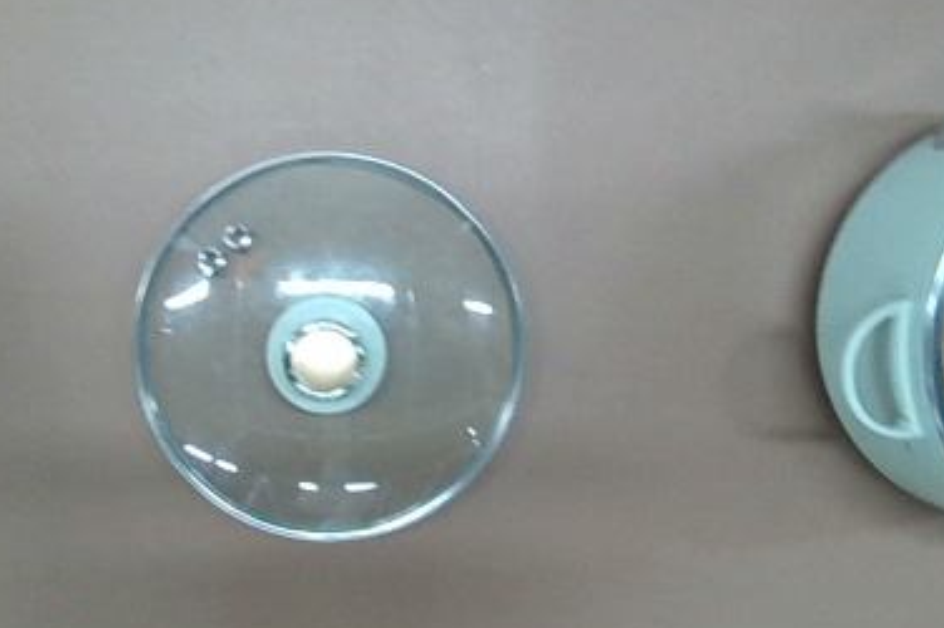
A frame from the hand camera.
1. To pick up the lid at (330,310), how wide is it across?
Around 9.4in.
